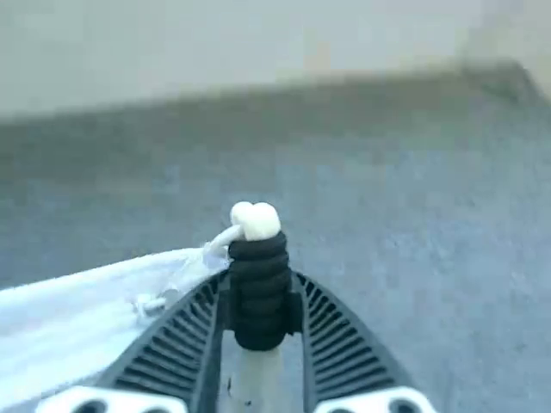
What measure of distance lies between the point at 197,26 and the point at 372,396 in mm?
398

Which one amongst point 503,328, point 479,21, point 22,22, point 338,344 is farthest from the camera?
point 479,21

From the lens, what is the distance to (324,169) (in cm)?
36.2

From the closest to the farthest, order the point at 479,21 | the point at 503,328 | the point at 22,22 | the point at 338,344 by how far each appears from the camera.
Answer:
the point at 338,344 → the point at 503,328 → the point at 22,22 → the point at 479,21

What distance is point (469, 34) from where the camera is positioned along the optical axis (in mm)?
456

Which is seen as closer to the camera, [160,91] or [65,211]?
[65,211]

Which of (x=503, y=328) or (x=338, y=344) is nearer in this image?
(x=338, y=344)

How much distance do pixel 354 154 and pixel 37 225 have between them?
279mm

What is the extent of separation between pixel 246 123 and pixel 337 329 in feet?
1.045

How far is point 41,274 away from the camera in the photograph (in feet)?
0.933

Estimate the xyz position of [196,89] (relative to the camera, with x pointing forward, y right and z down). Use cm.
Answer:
(42.0, -9.6, -12.7)

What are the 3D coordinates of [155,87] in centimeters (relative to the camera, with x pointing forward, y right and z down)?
(41.7, -14.0, -12.8)

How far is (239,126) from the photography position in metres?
0.387

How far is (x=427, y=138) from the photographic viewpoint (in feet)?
1.299

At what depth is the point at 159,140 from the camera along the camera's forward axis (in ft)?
1.212

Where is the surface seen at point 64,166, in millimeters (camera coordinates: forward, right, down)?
(345, -196, -36)

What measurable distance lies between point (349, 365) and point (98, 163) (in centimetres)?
32.7

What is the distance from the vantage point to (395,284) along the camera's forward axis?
300 mm

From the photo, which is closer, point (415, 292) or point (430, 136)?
point (415, 292)

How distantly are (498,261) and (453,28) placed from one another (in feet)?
0.928

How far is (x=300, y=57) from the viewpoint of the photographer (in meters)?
0.438

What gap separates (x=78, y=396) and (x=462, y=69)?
50.9cm

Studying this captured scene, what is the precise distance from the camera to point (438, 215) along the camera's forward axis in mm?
341
